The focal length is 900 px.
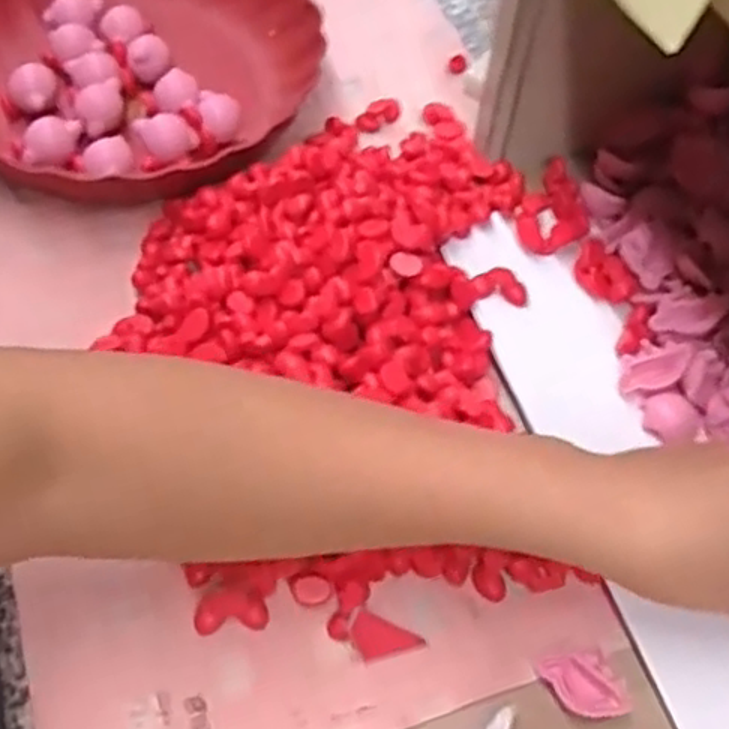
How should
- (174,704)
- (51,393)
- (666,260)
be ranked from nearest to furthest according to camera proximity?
(51,393)
(174,704)
(666,260)

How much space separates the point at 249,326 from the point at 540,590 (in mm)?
184

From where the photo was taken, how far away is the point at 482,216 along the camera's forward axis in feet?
1.670

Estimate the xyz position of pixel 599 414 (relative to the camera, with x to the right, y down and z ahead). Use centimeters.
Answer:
(11.7, 2.4, 45.3)

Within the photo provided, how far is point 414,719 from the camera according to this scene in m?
0.385

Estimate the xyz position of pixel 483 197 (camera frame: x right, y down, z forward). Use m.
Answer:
(0.068, -0.097, 0.513)

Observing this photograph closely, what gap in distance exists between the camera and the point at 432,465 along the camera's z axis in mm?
328

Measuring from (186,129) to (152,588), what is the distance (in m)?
0.276

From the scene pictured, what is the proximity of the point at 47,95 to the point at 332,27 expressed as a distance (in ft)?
0.655

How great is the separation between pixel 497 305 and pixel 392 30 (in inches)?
9.99

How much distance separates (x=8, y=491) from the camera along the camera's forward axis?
30.1cm

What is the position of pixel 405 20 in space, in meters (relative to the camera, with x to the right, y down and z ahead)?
(0.029, -0.245, 0.626)

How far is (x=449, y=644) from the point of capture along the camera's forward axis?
0.401 metres

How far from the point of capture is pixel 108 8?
1.924ft

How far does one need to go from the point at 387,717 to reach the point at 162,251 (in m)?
0.265

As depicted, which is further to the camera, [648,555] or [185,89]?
[185,89]

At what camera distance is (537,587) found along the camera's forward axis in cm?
41.3

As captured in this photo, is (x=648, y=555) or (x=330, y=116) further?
(x=330, y=116)

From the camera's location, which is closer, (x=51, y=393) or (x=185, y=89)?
(x=51, y=393)

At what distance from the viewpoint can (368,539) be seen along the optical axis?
1.143ft

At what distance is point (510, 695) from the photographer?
0.392 meters

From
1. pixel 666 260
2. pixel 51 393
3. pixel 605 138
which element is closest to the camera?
pixel 51 393

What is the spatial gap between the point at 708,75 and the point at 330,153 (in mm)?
213
